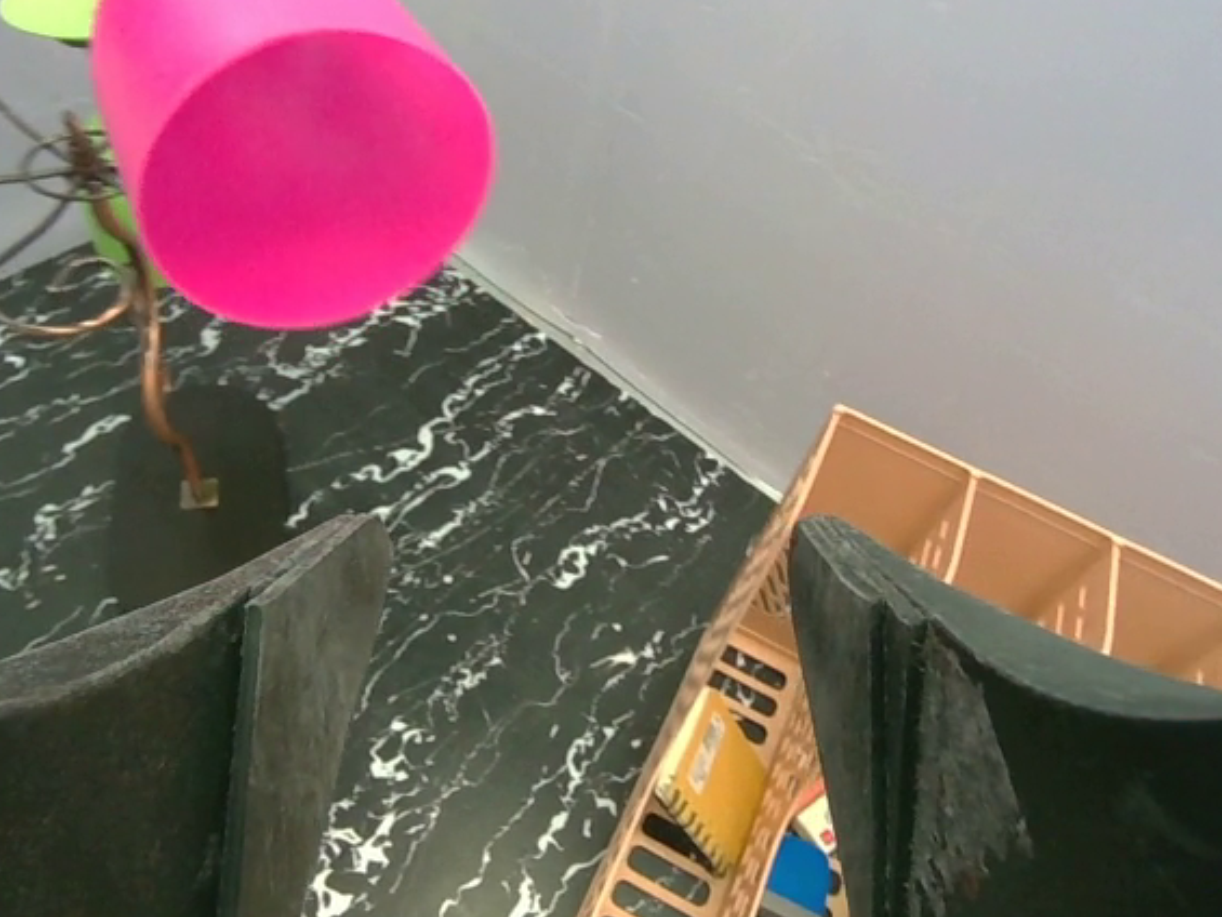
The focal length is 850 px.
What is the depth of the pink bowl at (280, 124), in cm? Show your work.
Physical span ≈ 7.1 cm
Edge pixels: (111, 142), (418, 25)
Span in pixels = √((418 − 111)² + (142 − 25)²) = 329 px
Depth = focal length × physical span ÷ span in pixels = 850 × 7.1 ÷ 329 = 18.3 cm
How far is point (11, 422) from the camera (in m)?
0.673
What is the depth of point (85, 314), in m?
0.753
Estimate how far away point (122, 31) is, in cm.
18.5
